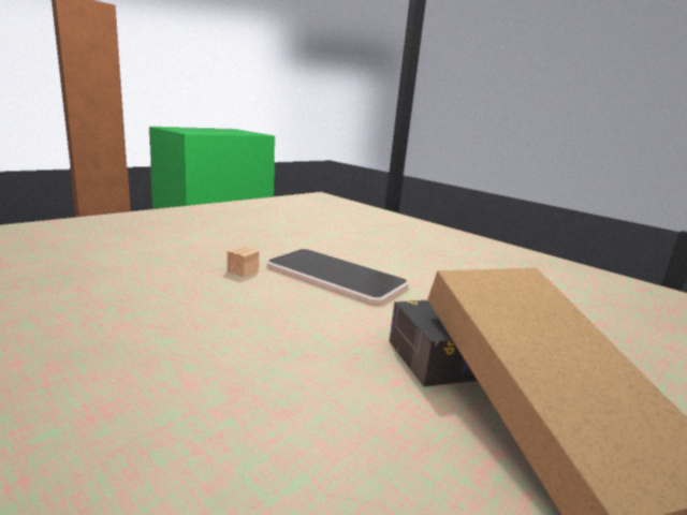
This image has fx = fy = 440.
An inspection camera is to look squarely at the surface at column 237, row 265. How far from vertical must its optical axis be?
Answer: 90°
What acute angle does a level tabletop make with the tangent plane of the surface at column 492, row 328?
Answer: 16°
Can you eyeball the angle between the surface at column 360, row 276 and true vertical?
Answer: 90°
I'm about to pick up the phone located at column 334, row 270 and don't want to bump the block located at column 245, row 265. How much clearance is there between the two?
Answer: 1.4 cm
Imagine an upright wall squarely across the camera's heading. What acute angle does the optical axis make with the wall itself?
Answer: 71°
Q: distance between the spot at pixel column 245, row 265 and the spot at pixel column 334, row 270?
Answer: 10.1 cm
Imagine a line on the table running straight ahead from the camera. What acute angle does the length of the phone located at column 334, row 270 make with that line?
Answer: 58°
